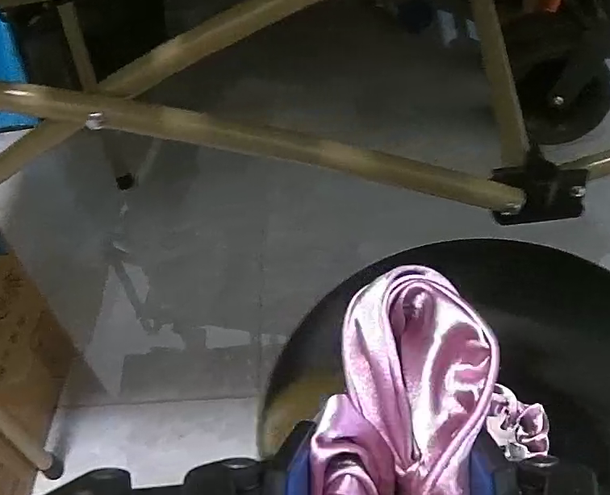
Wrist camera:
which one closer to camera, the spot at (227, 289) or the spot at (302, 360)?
The closer one is the spot at (302, 360).
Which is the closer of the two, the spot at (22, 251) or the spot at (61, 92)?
The spot at (61, 92) is closest.
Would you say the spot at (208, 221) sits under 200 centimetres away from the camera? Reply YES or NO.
YES
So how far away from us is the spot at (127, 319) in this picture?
It's roughly 67.1 centimetres from the lens.
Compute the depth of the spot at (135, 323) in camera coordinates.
I'd estimate 66.5 centimetres.
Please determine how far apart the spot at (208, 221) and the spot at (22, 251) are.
Roughly 27.0 centimetres in a straight line.
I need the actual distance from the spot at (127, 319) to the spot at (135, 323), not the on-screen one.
About 1.5 centimetres, straight-line.
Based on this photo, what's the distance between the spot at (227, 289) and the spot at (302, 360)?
About 40.9 centimetres apart.
